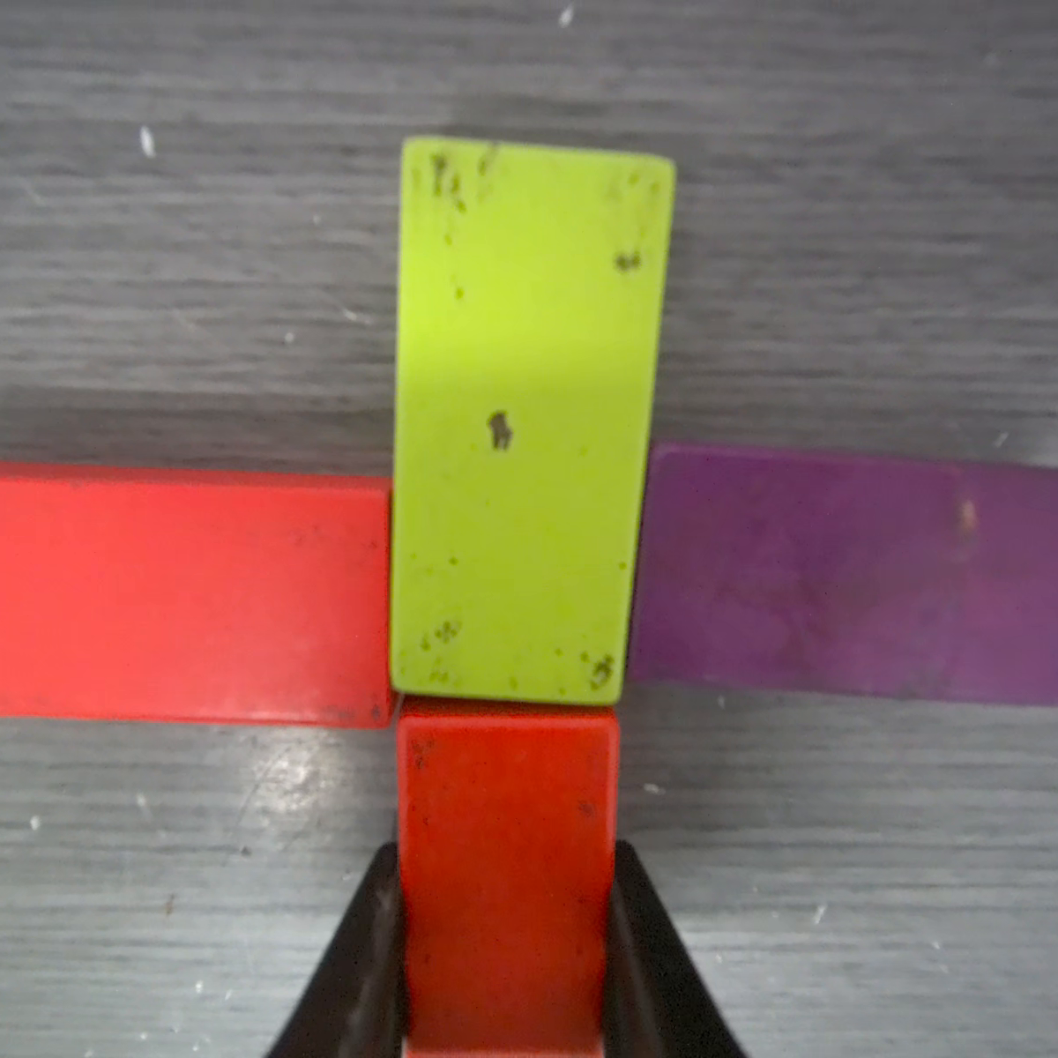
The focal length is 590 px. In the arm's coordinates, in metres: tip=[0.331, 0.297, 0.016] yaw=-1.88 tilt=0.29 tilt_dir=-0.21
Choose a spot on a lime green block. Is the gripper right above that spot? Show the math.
Lime green block: at (533, 229)
Spot straight below the gripper: (514, 871)
Gap right in the picture ≈ 0.002 m
Gap up in the picture ≈ 0.085 m
Picture right, in the arm's axes = (cos(yaw), sin(yaw)) = (cos(-1.88), sin(-1.88)) = (-0.304, -0.953)
Picture up, in the arm's axes = (-sin(yaw), cos(yaw)) = (0.953, -0.304)
Move = gap right * picture right + gap up * picture up = 0.002 * (-0.304, -0.953) + 0.085 * (0.953, -0.304) = (0.080, -0.028) m
Target = tip + move = (0.331, 0.297) + (0.080, -0.028) = (0.411, 0.269) m
Distance to move = sqrt(0.080^2 + (-0.028)^2) = 0.085 m
Lined up (within 0.02 m)? 0.085 >= 0.02, so no
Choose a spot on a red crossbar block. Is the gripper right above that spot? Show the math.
Red crossbar block: at (110, 592)
Spot straight below the gripper: (514, 871)
Gap right in the picture ≈ -0.049 m
Gap up in the picture ≈ 0.046 m
Picture right, in the arm's axes = (cos(yaw), sin(yaw)) = (cos(-1.88), sin(-1.88)) = (-0.304, -0.953)
Picture up, in the arm's axes = (-sin(yaw), cos(yaw)) = (0.953, -0.304)
Move = gap right * picture right + gap up * picture up = -0.049 * (-0.304, -0.953) + 0.046 * (0.953, -0.304) = (0.059, 0.033) m
Target = tip + move = (0.331, 0.297) + (0.059, 0.033) = (0.390, 0.330) m
Distance to move = sqrt(0.059^2 + 0.033^2) = 0.068 m
Lined up (within 0.02 m)? 0.068 >= 0.02, so no
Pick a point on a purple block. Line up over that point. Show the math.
Purple block: at (845, 575)
Spot straight below the gripper: (514, 871)
Gap right in the picture ≈ 0.041 m
Gap up in the picture ≈ 0.049 m
Picture right, in the arm's axes = (cos(yaw), sin(yaw)) = (cos(-1.88), sin(-1.88)) = (-0.304, -0.953)
Picture up, in the arm's axes = (-sin(yaw), cos(yaw)) = (0.953, -0.304)
Move = gap right * picture right + gap up * picture up = 0.041 * (-0.304, -0.953) + 0.049 * (0.953, -0.304) = (0.034, -0.054) m
Target = tip + move = (0.331, 0.297) + (0.034, -0.054) = (0.365, 0.243) m
Distance to move = sqrt(0.034^2 + (-0.054)^2) = 0.064 m
Lined up to begin with (within 0.02 m)? 0.064 >= 0.02, so no
